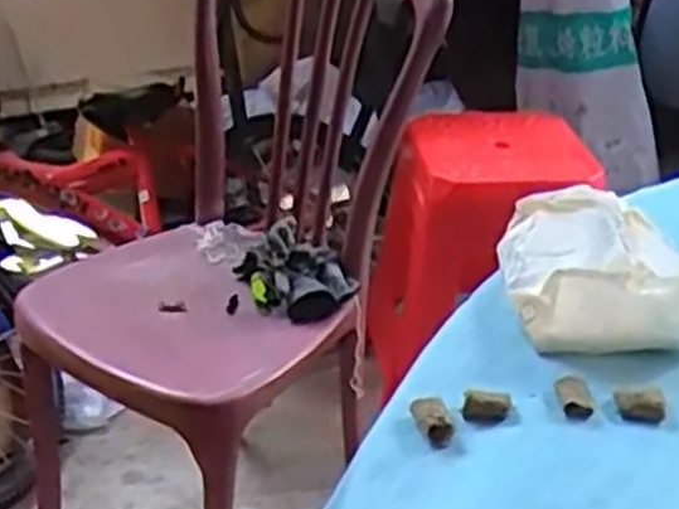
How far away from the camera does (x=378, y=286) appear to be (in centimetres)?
176.7

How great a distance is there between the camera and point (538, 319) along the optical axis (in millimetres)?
551

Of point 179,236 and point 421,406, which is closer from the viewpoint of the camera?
point 421,406

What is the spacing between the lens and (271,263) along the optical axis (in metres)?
1.39

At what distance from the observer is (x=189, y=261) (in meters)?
1.48

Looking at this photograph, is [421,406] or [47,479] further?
[47,479]

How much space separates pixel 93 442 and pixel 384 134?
875 millimetres

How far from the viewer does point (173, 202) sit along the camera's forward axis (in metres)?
2.45

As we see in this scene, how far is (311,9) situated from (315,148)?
0.704 feet

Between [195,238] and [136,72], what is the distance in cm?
121.2

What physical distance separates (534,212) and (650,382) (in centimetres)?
15.7

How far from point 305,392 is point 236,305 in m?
0.45

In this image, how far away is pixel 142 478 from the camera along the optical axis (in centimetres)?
176.1

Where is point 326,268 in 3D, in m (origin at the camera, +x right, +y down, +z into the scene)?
(-0.017, 0.022, 1.376)

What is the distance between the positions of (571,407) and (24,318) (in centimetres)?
103.9

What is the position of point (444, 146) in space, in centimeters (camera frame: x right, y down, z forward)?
(18.0, -18.2, 175.1)

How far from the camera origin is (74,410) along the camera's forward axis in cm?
187.3

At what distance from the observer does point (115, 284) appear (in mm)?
1440

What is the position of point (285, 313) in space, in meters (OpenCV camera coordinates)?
(-0.074, 0.082, 1.377)

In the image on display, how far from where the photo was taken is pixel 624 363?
1.774 ft
